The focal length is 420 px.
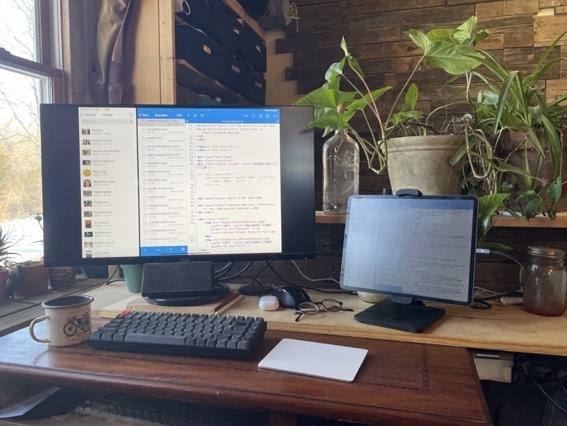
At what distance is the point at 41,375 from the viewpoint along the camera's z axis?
0.68 m

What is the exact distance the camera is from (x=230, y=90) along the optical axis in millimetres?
1861

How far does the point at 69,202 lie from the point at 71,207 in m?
0.01

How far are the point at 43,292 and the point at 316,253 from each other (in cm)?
82

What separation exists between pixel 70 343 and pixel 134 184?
0.36m

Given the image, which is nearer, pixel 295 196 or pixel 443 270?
pixel 443 270

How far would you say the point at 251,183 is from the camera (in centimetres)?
99

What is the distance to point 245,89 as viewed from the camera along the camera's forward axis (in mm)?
1942

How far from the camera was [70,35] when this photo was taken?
1464mm

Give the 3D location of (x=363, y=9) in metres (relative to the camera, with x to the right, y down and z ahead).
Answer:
(0.38, -0.97, 2.00)

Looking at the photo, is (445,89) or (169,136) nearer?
(169,136)

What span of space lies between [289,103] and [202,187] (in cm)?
132

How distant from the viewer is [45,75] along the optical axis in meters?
1.44

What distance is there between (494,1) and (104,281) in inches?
77.6

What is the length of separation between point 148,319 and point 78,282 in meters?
0.65

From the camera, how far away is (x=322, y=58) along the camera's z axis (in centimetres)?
207

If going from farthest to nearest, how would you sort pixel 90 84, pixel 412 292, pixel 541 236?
pixel 90 84 > pixel 541 236 > pixel 412 292

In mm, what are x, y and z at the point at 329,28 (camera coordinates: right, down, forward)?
(224, -902, 2050)

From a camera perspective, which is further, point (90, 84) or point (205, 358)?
point (90, 84)

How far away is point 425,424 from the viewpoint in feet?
1.76

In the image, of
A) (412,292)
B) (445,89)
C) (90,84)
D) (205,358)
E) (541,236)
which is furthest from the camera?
(445,89)

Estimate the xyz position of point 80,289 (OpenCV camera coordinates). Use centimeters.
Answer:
(-61, 23, 124)

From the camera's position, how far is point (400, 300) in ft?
2.94
